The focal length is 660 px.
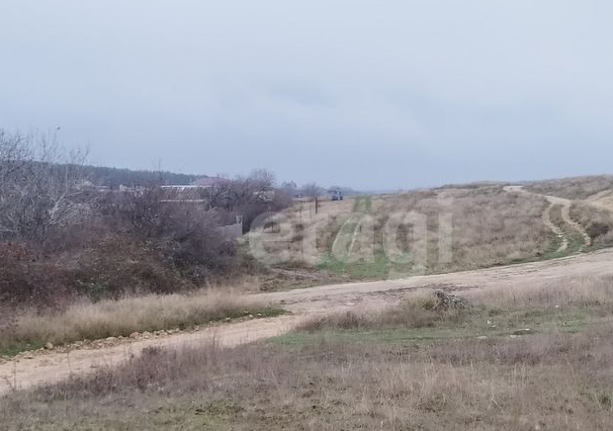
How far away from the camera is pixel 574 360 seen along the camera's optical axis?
9933 mm

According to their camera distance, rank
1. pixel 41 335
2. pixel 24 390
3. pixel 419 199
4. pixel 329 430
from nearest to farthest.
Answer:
pixel 329 430
pixel 24 390
pixel 41 335
pixel 419 199

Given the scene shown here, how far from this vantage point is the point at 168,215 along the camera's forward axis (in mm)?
30380

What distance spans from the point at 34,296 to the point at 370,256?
20.2m

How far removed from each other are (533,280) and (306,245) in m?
16.5

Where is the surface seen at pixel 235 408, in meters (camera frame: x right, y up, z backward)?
(-0.86, -2.40, -8.39)

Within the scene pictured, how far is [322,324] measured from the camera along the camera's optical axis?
54.6ft

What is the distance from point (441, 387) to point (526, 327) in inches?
239

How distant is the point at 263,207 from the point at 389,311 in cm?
4068

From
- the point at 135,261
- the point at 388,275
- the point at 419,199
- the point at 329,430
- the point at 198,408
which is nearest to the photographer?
the point at 329,430

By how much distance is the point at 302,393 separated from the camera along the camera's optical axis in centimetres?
886

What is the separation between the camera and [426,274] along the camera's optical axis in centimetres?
2984

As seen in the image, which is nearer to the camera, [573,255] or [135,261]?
[135,261]

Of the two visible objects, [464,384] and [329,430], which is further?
[464,384]

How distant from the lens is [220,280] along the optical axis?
28410 mm

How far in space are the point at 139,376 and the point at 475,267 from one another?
23.0 metres

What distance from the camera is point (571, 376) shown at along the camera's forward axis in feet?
29.1

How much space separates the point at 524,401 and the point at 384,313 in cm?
924

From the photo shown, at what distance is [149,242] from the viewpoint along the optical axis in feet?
91.2

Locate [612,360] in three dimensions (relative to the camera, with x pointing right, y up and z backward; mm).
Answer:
(4505, -2132, -9489)

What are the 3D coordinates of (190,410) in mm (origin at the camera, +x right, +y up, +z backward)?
(-1410, -2406, -8348)

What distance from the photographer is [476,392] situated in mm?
8202

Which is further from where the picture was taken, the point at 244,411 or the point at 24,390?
the point at 24,390
